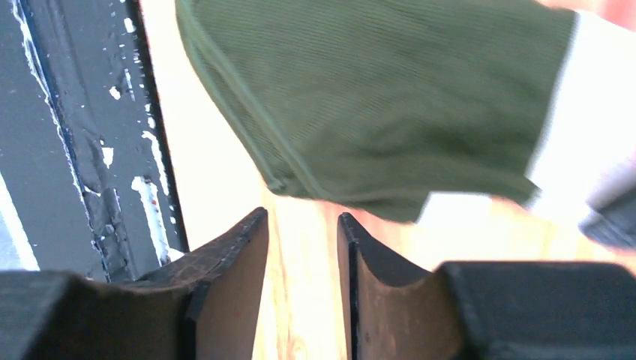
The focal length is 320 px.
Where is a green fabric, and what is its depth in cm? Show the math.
Pixel: (380, 95)
Edge pixels: (221, 111), (547, 111)
Size in pixels = 547 - 221 = 326 px
Actual size ~ 18.4 cm
Depth = focal length * actual size / size in pixels = 320 * 18.4 / 326 = 18.1 cm
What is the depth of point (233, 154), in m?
0.21
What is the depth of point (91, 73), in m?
0.20
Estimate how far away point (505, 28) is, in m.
0.17
